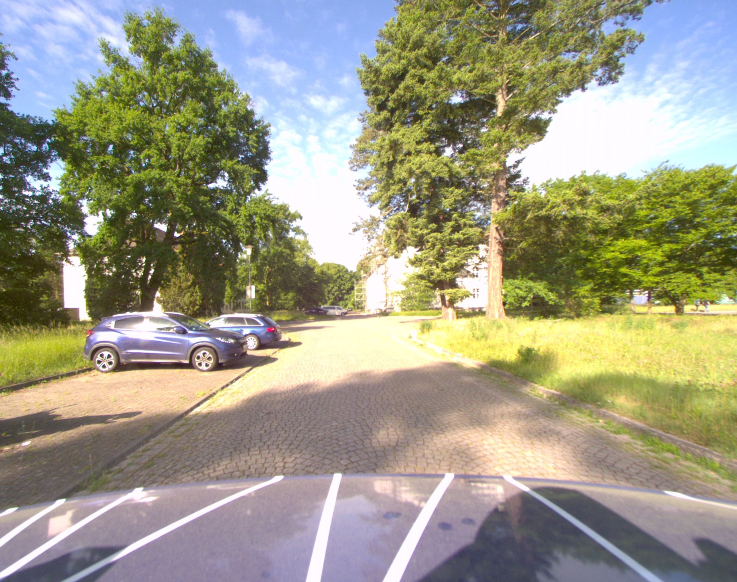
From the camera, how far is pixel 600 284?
1204 inches

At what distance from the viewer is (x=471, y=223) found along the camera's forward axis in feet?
69.9

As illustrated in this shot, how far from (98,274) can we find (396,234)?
28.0 metres

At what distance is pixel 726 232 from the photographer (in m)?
22.7

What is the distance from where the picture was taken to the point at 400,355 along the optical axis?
11.3 meters

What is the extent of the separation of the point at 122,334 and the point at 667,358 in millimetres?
13257

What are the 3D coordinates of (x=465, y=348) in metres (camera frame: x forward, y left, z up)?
(11.23, -3.15, -1.93)

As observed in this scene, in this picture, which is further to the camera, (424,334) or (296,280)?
(296,280)

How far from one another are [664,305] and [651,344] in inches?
2185

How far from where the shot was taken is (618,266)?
27.4 m

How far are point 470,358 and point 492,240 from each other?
13.0 m

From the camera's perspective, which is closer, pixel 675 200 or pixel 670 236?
pixel 675 200

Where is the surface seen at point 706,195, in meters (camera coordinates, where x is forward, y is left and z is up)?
(23.03, -20.82, 5.85)

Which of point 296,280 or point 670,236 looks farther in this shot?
point 296,280

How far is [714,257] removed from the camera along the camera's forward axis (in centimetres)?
2635

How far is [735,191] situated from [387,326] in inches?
913

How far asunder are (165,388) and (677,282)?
3687cm

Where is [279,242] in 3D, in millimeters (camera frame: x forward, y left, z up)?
(63491, 17467, 9406)

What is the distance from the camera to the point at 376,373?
819 centimetres

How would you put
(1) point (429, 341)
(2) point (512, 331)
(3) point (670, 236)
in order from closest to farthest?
(2) point (512, 331)
(1) point (429, 341)
(3) point (670, 236)

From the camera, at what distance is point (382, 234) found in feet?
83.9

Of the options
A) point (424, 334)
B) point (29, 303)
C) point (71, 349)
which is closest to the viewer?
point (71, 349)

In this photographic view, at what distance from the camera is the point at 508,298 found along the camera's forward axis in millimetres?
20059
